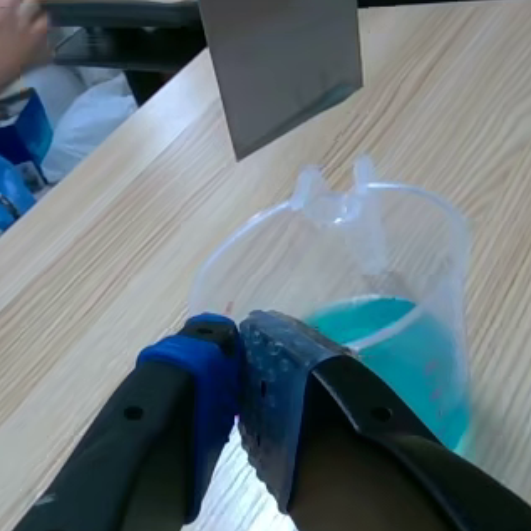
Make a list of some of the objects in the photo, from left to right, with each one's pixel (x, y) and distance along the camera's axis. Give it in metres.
- white plastic bag: [101, 109], 1.935 m
- clear plastic cup: [377, 268], 0.267 m

